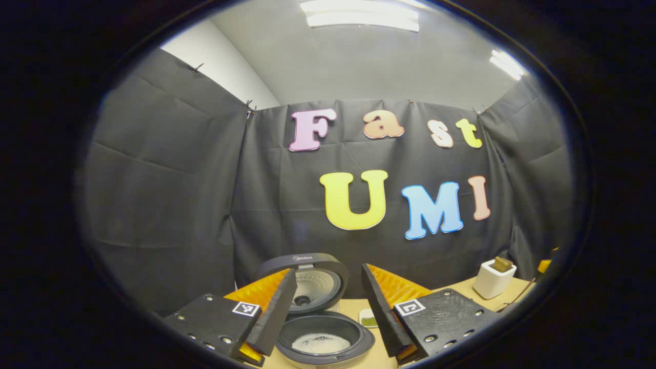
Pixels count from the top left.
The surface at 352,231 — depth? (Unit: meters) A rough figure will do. Roughly 0.79 meters.
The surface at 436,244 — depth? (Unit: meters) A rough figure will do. Roughly 0.70 meters.
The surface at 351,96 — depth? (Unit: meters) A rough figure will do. Roughly 2.69 meters.
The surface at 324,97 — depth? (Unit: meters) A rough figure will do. Roughly 2.80 meters.
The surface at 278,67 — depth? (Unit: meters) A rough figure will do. Roughly 1.95 meters.
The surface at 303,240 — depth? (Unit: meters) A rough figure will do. Roughly 0.80 meters.
